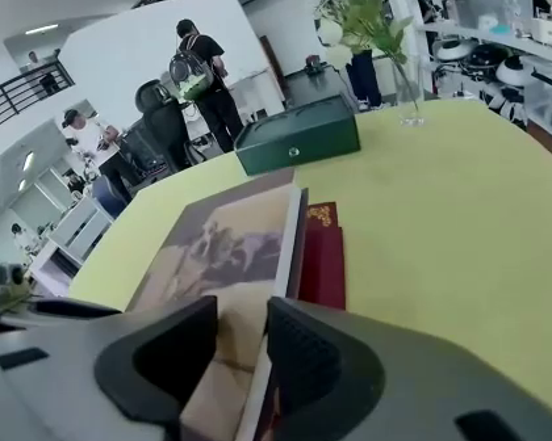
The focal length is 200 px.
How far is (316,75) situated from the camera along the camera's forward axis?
3.984m

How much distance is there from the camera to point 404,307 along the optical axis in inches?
6.93

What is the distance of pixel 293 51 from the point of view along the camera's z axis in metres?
4.131

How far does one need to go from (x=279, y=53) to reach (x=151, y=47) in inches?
129.56

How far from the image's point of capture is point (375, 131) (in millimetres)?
380

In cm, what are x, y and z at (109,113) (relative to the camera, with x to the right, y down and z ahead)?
(-362.0, -234.3, 305.3)

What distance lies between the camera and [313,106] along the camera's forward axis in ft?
1.344

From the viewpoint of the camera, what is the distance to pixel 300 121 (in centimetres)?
37.1

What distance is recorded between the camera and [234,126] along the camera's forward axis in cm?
193.8

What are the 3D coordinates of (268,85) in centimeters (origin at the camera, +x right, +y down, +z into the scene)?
(-5.3, -192.7, 247.7)

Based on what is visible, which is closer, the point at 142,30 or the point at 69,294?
the point at 69,294

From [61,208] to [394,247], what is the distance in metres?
9.875

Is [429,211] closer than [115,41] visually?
Yes

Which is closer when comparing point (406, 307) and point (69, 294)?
point (406, 307)

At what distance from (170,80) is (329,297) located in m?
4.048

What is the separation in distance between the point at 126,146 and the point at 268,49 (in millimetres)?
3734

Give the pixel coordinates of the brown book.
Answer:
(221, 246)

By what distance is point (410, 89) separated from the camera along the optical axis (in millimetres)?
303
